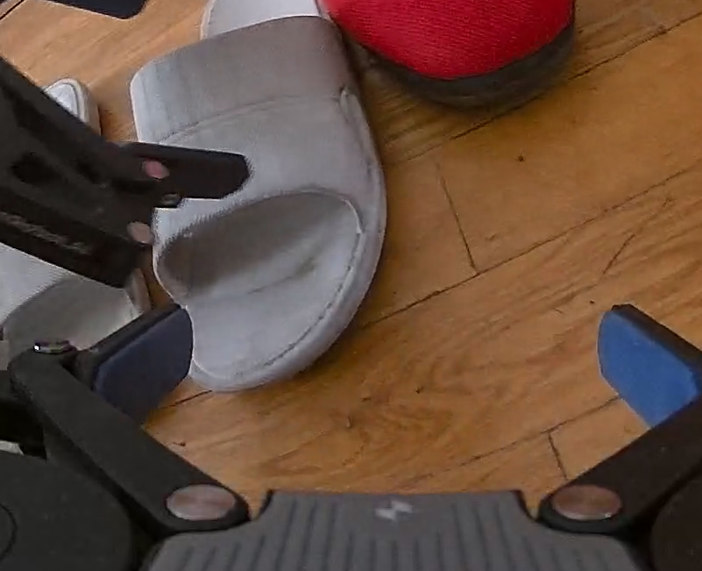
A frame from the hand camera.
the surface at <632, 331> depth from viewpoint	4.5 inches
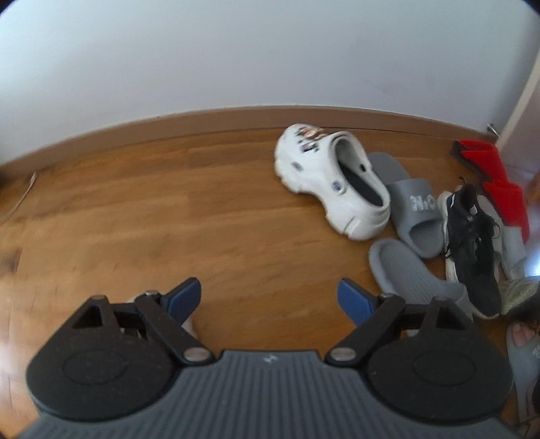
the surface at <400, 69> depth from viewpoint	20.4 inches
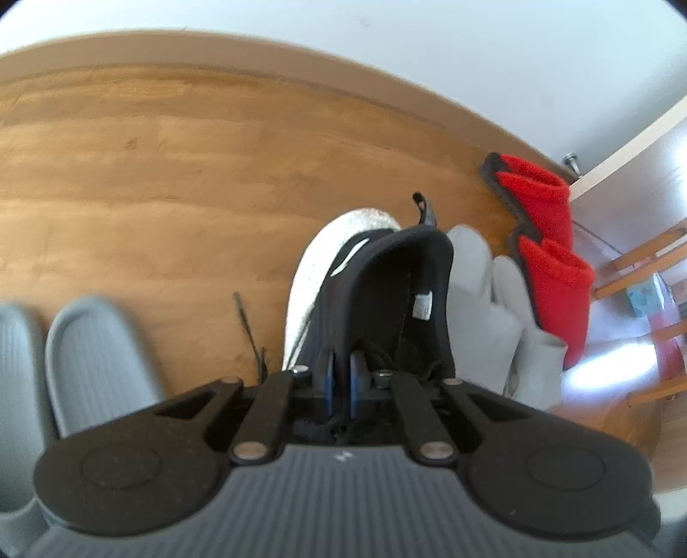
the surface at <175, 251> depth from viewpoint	9.4 inches
